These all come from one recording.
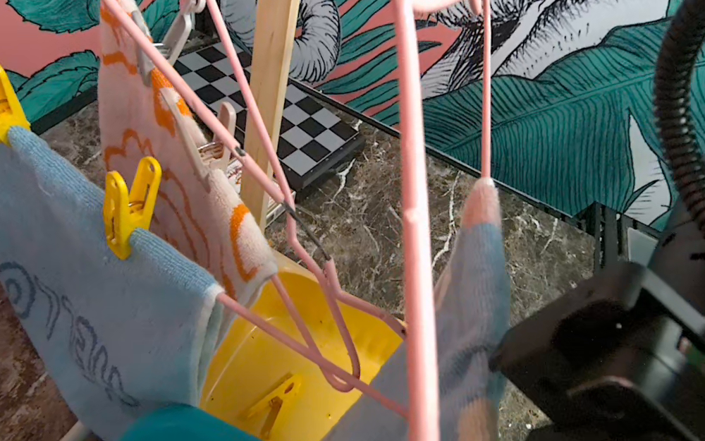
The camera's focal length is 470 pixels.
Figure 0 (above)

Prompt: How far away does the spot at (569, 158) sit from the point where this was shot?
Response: 29.1 inches.

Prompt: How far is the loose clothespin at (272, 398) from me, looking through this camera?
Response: 17.8 inches.

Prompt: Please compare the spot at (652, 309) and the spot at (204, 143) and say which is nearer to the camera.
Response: The spot at (652, 309).

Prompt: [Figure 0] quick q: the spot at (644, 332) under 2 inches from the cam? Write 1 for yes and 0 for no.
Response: 0

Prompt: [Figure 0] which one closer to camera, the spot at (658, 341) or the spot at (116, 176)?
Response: The spot at (658, 341).

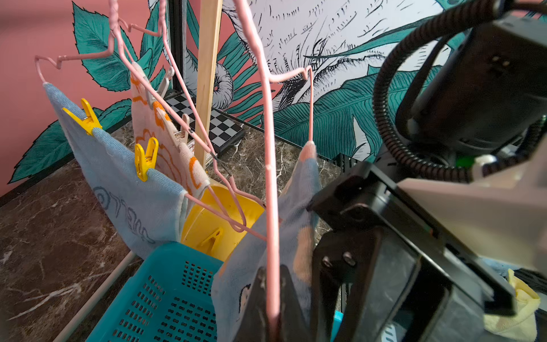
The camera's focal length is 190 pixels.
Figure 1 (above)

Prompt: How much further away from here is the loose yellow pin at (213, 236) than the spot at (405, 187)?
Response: 13.0 inches.

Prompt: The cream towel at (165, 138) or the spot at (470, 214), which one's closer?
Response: The spot at (470, 214).

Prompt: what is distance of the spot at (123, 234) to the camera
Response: 13.3 inches.

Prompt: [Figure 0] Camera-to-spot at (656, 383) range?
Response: 3.4 inches.

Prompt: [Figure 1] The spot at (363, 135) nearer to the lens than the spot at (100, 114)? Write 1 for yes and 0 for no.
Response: 0

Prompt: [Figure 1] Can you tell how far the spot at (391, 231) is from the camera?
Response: 3.5 inches.

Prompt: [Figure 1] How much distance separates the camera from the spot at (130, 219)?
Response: 12.2 inches.

